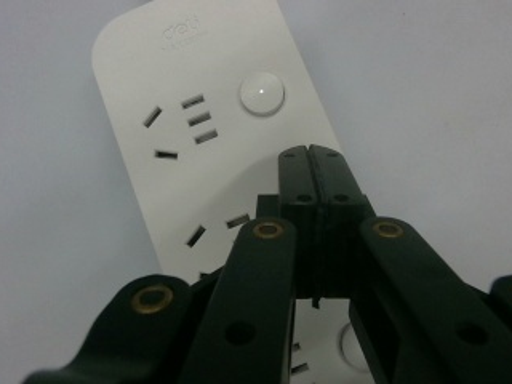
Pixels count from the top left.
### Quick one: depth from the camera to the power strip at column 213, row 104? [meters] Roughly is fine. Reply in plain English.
The power strip at column 213, row 104 has a depth from the camera of 0.12 meters.

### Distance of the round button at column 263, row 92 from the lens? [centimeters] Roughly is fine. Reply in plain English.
The distance between the lens and the round button at column 263, row 92 is 12 centimeters.

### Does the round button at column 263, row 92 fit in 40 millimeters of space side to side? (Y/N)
Y

